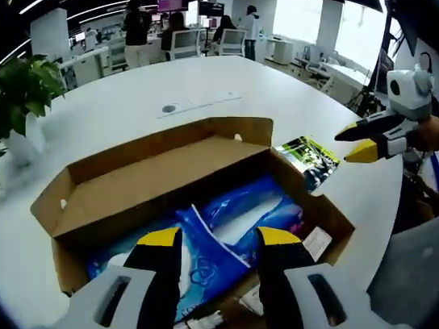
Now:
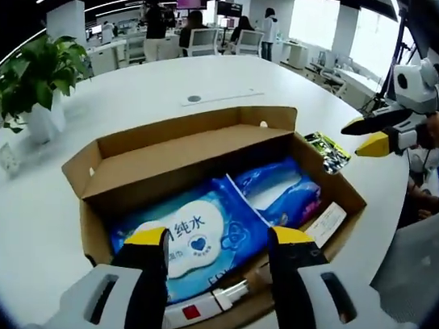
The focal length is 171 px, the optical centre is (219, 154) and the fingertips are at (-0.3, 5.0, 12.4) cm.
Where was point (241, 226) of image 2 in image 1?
[210, 262]
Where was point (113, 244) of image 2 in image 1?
[90, 275]
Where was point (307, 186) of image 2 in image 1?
[285, 211]
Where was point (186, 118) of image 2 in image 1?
[157, 135]
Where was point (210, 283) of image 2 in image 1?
[182, 315]
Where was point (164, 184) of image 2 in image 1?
[132, 215]
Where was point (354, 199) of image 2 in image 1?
[341, 223]
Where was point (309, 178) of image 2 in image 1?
[289, 199]
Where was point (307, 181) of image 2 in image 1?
[287, 203]
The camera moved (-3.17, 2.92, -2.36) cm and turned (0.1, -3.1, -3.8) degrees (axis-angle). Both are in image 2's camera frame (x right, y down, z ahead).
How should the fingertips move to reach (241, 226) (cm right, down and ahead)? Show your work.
Match in image 1: (210, 262)
Lens distortion: too large to triangulate
Depth ≈ 16.9 cm
Right of the camera ≈ 2.3 cm
Down from the camera ≈ 7.7 cm
Offset = (right, down, depth) − fingertips = (2.3, 7.7, 16.9) − (-0.3, 5.0, 12.4) = (2.6, 2.7, 4.5) cm
Between the fingers? no
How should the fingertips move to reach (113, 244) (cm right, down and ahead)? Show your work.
Match in image 1: (90, 275)
Lens distortion: too large to triangulate
Depth ≈ 14.9 cm
Right of the camera ≈ -12.3 cm
Down from the camera ≈ 10.5 cm
Offset = (right, down, depth) − fingertips = (-12.3, 10.5, 14.9) − (-0.3, 5.0, 12.4) = (-12.0, 5.5, 2.5) cm
Between the fingers? no
